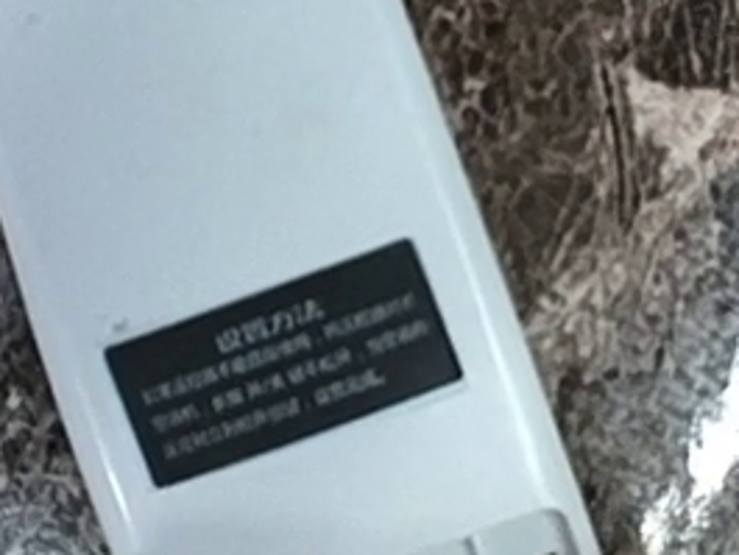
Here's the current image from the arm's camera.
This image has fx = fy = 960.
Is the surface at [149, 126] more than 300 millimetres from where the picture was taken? No.
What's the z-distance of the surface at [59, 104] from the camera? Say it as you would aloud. One hundred five millimetres.
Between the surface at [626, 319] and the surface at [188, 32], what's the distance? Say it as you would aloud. Sixty-seven millimetres.
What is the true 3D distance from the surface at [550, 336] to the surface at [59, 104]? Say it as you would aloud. Sixty-eight millimetres.
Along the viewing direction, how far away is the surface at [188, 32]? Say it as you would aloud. One hundred five millimetres.
